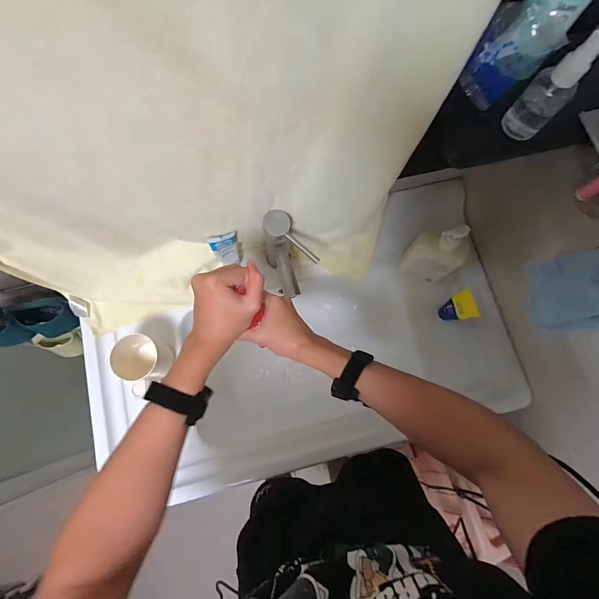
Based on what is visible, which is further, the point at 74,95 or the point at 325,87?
the point at 325,87

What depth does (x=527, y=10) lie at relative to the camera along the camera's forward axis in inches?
12.56

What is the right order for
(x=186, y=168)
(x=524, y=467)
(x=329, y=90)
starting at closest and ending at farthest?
(x=524, y=467) < (x=329, y=90) < (x=186, y=168)

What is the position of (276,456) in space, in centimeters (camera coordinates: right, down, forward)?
(-5.1, 34.9, 74.7)

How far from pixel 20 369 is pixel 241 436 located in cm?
85.2

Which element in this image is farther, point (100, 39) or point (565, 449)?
point (565, 449)

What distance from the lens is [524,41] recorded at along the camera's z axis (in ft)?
1.076

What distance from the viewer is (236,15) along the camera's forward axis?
232 millimetres

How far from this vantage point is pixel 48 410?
1163 mm

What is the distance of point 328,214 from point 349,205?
1.73 inches

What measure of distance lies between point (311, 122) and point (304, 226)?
0.255m

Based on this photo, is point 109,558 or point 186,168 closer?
point 109,558

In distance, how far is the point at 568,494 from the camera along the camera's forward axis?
27.2cm

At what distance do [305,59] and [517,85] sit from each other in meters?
0.223

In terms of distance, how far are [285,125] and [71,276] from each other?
46.0 cm

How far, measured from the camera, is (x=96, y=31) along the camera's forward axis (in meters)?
0.221

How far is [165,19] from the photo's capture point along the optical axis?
22.5 centimetres

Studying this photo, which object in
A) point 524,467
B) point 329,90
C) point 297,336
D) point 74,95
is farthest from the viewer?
point 297,336

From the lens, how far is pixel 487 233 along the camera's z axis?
0.670 meters

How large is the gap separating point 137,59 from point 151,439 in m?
0.324

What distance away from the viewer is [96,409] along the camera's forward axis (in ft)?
2.063

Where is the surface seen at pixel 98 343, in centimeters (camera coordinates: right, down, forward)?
(-38.9, 8.6, 65.0)

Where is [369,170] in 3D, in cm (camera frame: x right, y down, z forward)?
(9.3, -17.1, 45.0)
